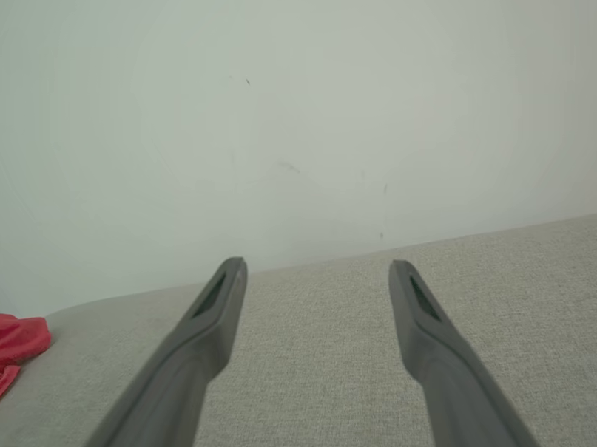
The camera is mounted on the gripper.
The spot at pixel 146,190 has a depth from the camera of 0.774 m.
With the spot at pixel 491,322 set to zero depth, the spot at pixel 473,140 sits at 0.315 m.
The range from the camera to the spot at pixel 186,71 is 0.645 m.
The vector from the spot at pixel 186,71 to the spot at pixel 302,359 has a length of 0.554 m.
The estimated depth of the spot at pixel 15,310 from the camera is 1.078 m.
The z-distance from the camera to the spot at pixel 185,368 is 0.075 m.
